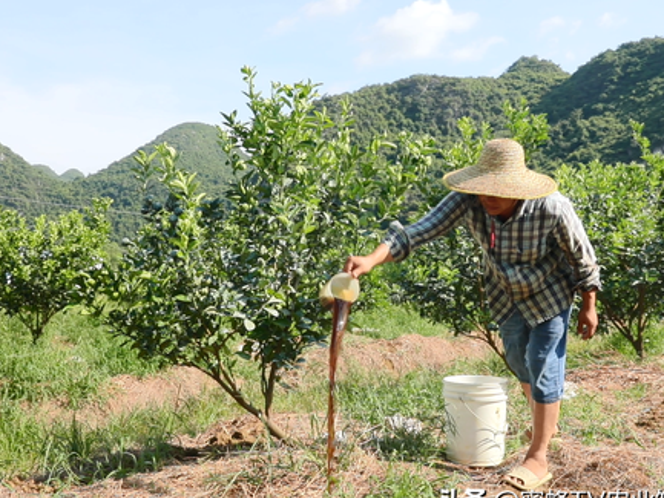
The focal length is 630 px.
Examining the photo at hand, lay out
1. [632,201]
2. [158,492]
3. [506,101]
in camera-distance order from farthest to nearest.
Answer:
1. [632,201]
2. [506,101]
3. [158,492]

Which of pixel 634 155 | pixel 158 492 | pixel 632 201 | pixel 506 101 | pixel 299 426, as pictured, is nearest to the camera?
pixel 158 492

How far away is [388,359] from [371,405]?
19.5 ft

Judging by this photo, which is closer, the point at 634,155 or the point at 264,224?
the point at 264,224

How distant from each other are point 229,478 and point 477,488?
46.2 inches

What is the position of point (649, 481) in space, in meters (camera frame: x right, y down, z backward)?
(1.52, 1.12, -3.06)

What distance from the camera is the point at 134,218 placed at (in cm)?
5405

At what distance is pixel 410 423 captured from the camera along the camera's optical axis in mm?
3775

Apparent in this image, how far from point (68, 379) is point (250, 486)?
184 inches

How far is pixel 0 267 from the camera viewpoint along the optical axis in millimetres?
8065

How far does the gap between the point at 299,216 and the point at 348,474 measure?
136cm

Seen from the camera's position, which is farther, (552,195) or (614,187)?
(614,187)

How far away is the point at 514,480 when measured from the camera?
291 cm

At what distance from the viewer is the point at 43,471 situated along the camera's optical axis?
335cm

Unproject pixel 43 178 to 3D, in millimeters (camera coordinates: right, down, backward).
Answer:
(-36072, -8825, -76782)

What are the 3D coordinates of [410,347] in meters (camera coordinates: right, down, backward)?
(1.36, 1.72, -10.97)

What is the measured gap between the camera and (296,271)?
3367mm

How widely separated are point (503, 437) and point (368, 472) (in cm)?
79

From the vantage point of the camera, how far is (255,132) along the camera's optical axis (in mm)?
3374

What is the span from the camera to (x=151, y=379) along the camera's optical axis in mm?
7482

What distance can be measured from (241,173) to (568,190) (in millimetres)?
4172

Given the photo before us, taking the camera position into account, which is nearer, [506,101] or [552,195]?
[552,195]

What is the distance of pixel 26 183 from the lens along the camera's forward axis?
237 ft
